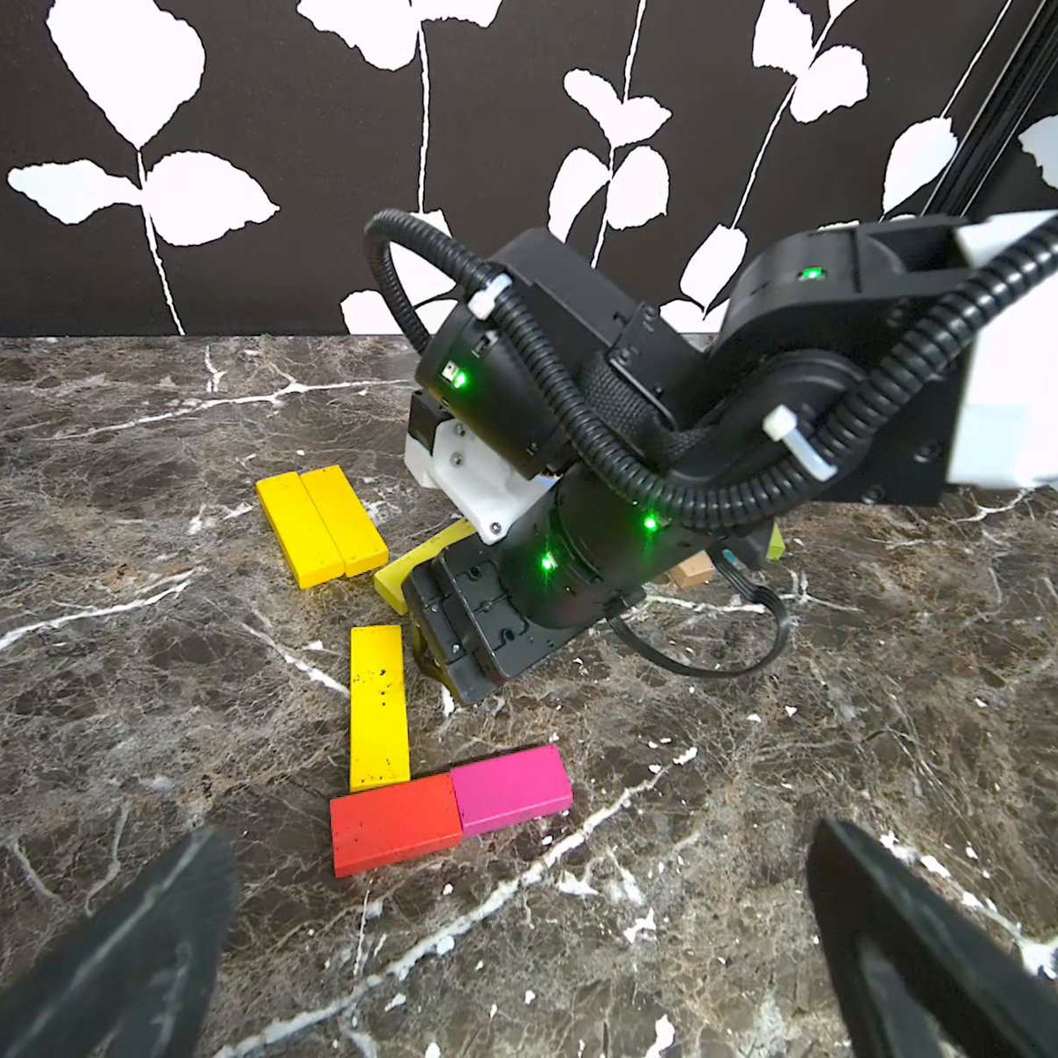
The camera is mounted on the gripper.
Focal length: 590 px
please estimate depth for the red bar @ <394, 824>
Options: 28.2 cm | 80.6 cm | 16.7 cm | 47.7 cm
28.2 cm
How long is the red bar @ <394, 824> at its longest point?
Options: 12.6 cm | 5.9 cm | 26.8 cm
5.9 cm
